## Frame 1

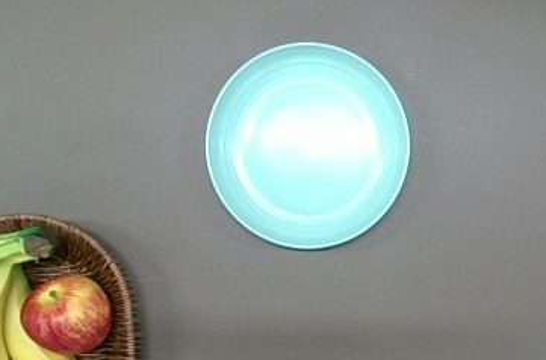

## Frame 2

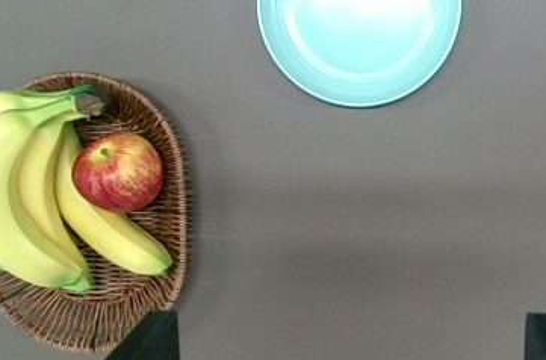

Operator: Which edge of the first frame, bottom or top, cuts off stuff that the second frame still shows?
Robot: bottom
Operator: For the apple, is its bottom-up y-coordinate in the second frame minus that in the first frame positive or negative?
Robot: positive
